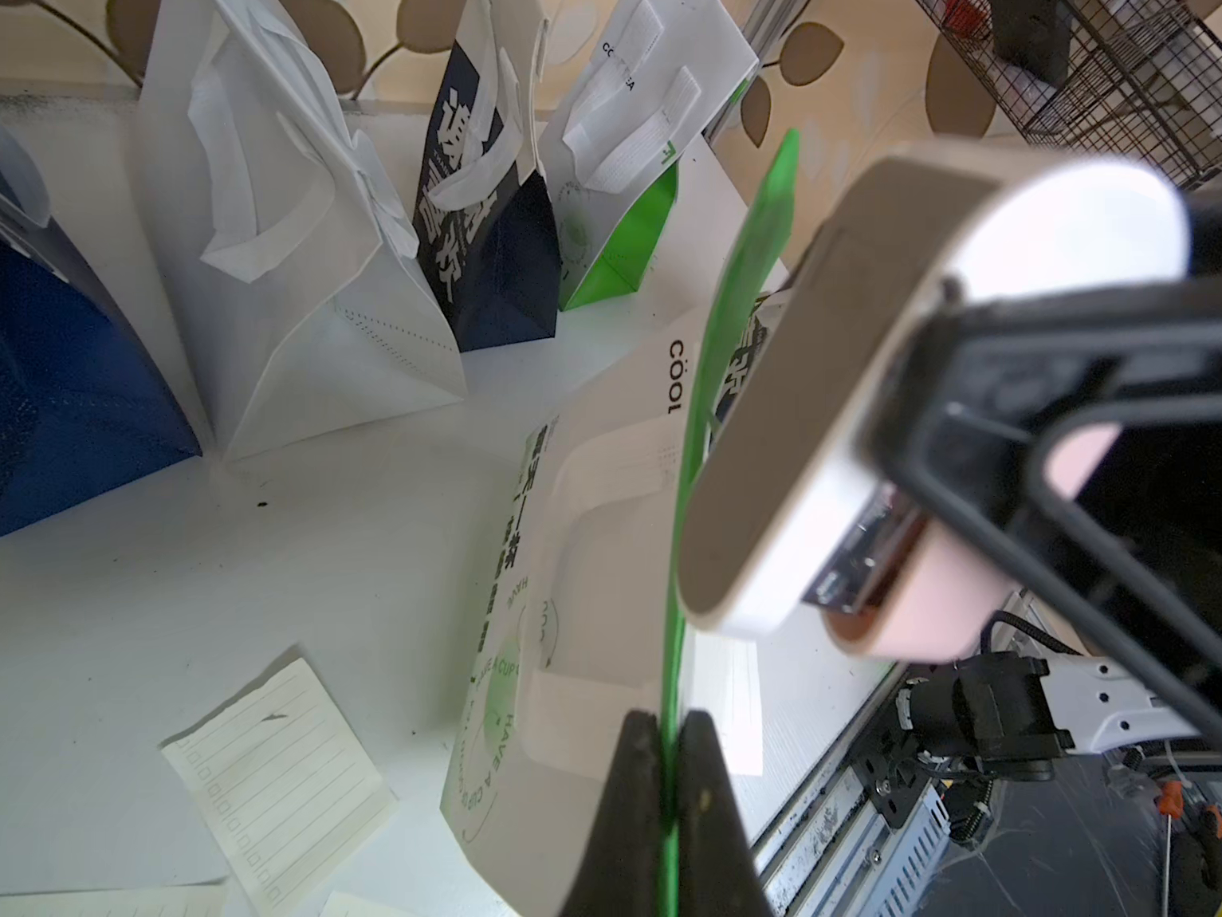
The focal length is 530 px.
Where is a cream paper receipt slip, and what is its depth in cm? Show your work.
Position in the image: (280, 775)
Edge pixels: (229, 705), (335, 867)
Span in pixels = sqrt((335 - 229)^2 + (867 - 705)^2) = 194 px
Actual span ≈ 10.1 cm
Depth = focal length * actual span / span in pixels = 530 * 10.1 / 194 = 27.6 cm
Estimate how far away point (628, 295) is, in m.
0.58
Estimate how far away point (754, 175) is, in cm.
84.5
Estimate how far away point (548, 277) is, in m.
0.42
